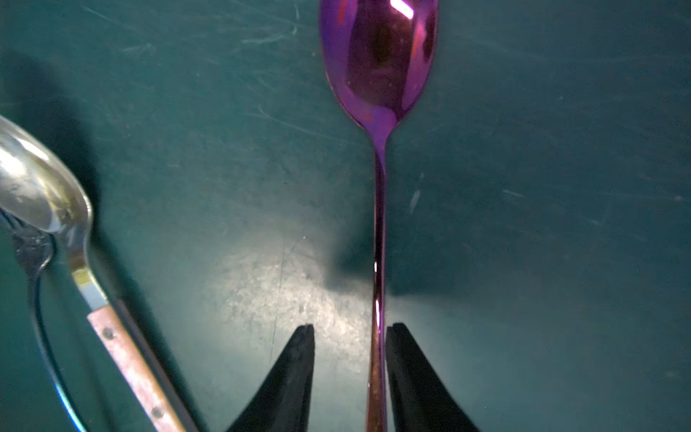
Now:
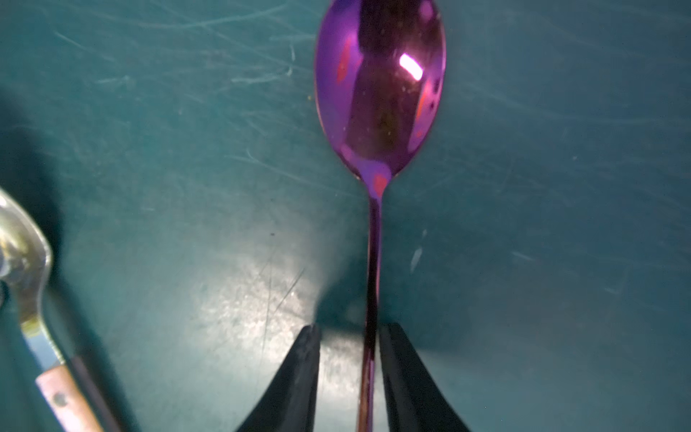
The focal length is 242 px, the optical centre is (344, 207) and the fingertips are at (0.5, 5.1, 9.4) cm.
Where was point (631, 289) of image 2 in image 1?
[614, 219]
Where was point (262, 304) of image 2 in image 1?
[277, 248]
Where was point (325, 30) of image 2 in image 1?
out of view
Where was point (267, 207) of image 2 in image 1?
[279, 158]
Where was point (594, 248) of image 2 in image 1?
[579, 183]
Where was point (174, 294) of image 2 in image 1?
[200, 243]
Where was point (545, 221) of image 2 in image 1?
[533, 159]
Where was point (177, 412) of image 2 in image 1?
[207, 347]
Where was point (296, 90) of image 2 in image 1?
[301, 47]
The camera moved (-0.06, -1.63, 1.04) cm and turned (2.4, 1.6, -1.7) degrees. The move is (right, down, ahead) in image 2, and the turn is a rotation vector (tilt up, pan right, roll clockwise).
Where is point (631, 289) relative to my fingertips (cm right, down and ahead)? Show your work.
Same point in image 1: (614, 219)
Lens distortion: small, but non-square pixels can throw off triangulation
Depth ≈ 9.1 cm
Right of the camera ≈ 10.7 cm
Down from the camera ≈ 2.9 cm
From the fingertips = (right, down, depth) - fingertips = (10.7, 2.9, 9.1) - (0.5, 5.1, 9.4) = (10.2, -2.2, -0.3) cm
If I closed now, would that point be between the fingertips? no
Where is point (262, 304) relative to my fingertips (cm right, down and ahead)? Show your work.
Same point in image 1: (277, 248)
Lens distortion: small
Corrected for the turn = (277, 248) rotated by (-2.4, -1.6, 1.7) degrees = (268, 257)
Disparity in y = 257 - 304 = -47 px
Pixels from centre = 257 - 207 = 50 px
Depth = (focal length · move down - pixels from centre · move ahead) / disparity = (242 · (-1.63) - 50 · 1.04) / (-47) = (-394.46 - 52) / (-47) = -446.46 / (-47) = 9.5 cm
Right of the camera ≈ -3.2 cm
Down from the camera ≈ 3.6 cm
From the fingertips = (right, down, depth) - fingertips = (-3.2, 3.6, 9.5) - (0.5, 5.1, 9.4) = (-3.7, -1.5, 0.1) cm
If I closed now, would that point be between the fingertips? maybe
